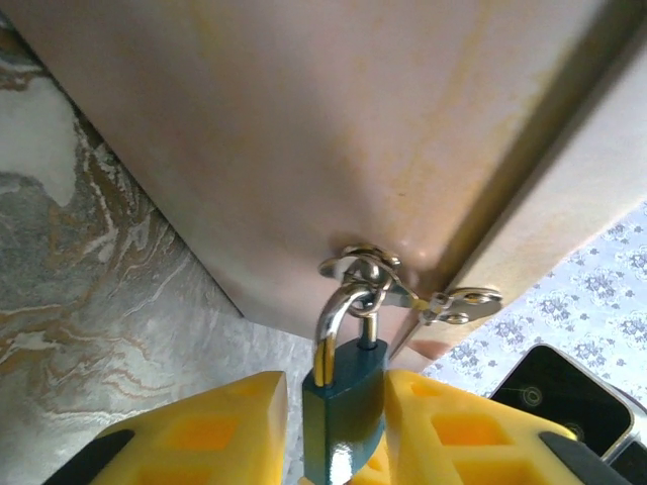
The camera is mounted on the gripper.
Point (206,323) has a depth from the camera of 152 millimeters.
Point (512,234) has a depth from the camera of 63 millimeters.
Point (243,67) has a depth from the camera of 51 millimeters.
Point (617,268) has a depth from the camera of 676 millimeters.
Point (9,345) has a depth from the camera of 69 millimeters.
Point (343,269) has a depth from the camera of 87 millimeters.
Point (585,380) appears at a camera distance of 148 millimeters.
